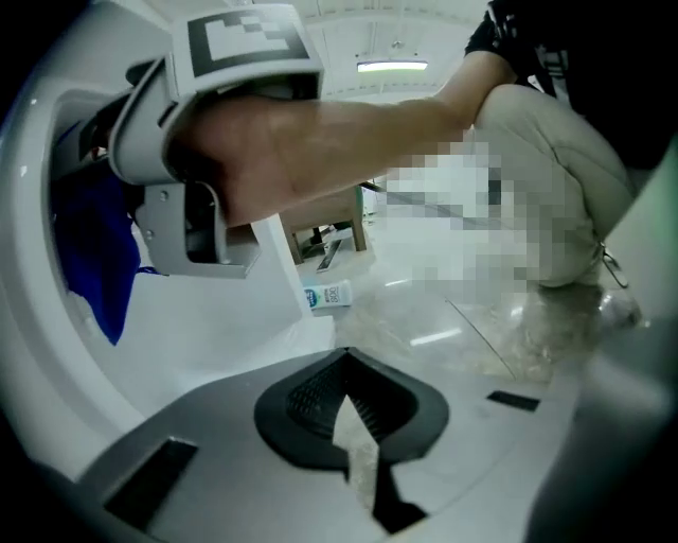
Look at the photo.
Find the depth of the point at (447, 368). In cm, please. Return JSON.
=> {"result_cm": 18.4}
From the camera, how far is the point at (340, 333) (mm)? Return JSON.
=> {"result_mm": 323}
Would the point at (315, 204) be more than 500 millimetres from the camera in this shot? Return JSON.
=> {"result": true}
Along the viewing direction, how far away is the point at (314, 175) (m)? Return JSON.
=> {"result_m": 0.090}
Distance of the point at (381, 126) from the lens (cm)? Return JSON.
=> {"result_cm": 7.6}
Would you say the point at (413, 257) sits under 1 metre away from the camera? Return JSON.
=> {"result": true}
